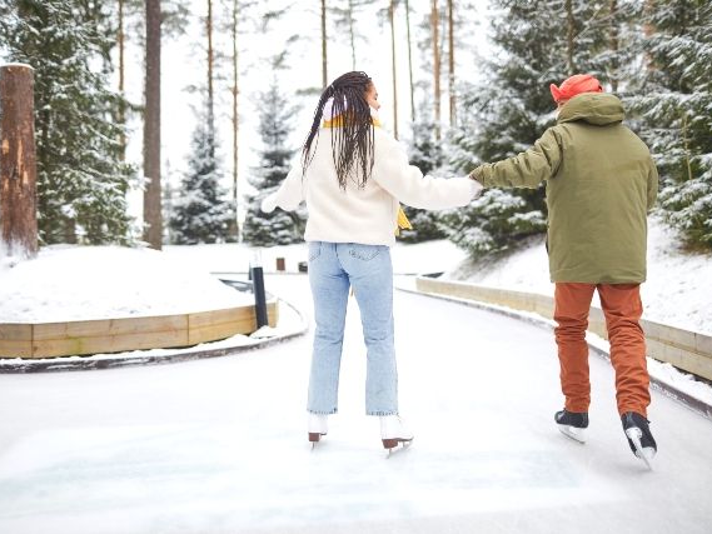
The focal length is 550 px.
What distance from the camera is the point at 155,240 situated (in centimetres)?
1404

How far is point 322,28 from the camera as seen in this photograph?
84.5 feet

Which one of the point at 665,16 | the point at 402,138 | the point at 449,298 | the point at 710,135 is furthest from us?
the point at 402,138

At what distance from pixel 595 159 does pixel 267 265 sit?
23.4 m

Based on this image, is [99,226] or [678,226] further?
[99,226]

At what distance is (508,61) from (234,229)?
21188 mm

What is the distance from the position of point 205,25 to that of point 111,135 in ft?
64.4

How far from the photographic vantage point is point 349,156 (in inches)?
109

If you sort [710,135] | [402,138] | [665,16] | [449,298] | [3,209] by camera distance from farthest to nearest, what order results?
[402,138], [449,298], [665,16], [710,135], [3,209]

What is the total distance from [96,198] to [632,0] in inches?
399

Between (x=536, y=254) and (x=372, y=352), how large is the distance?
997 cm

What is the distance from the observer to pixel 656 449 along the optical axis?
259cm

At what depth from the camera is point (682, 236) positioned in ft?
27.5

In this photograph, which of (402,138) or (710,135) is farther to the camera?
(402,138)

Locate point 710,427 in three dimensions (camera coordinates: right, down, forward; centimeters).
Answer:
(209, 94, 328)

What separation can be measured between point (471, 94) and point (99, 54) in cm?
796

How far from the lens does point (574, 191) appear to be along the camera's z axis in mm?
2825

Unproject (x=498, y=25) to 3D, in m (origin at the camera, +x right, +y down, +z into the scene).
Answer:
(3.33, -5.64, 12.94)

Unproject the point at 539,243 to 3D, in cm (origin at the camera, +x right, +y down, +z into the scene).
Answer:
(421, -54, 1269)

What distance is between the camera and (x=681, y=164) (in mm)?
8265

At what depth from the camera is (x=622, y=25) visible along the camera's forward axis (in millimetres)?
14613

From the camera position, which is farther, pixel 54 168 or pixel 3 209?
pixel 54 168

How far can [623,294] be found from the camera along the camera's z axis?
2806 millimetres
